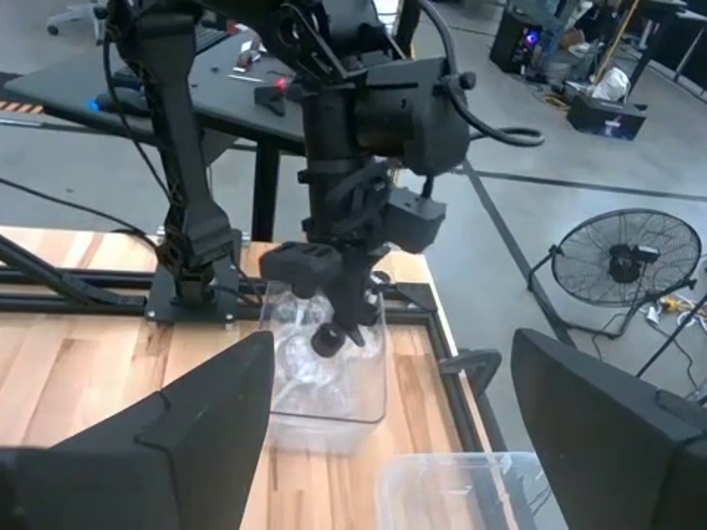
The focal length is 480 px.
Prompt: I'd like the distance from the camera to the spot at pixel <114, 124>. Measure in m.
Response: The camera is 0.967 meters from the spot at pixel <114, 124>.

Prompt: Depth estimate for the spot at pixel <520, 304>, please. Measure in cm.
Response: Looks like 218.1 centimeters.

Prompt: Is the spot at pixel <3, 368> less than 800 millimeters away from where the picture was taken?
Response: yes

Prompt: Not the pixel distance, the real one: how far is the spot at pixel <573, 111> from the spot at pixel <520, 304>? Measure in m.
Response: Roughly 2.618 meters.

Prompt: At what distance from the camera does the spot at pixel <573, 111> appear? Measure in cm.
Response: Depth: 403.6 centimeters.

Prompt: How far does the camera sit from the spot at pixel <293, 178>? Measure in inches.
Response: Around 102.1 inches.

